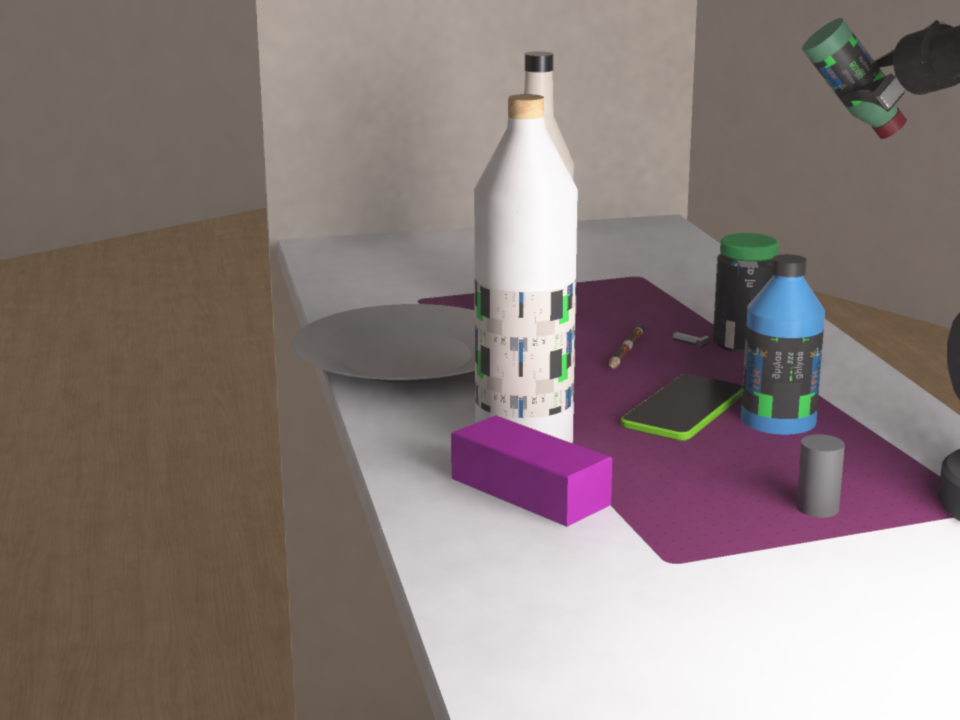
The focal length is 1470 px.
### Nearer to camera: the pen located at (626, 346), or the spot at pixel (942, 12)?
The pen located at (626, 346)

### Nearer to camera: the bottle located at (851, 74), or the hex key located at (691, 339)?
The bottle

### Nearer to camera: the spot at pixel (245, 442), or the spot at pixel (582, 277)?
The spot at pixel (582, 277)

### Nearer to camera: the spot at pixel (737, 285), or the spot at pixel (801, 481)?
The spot at pixel (801, 481)

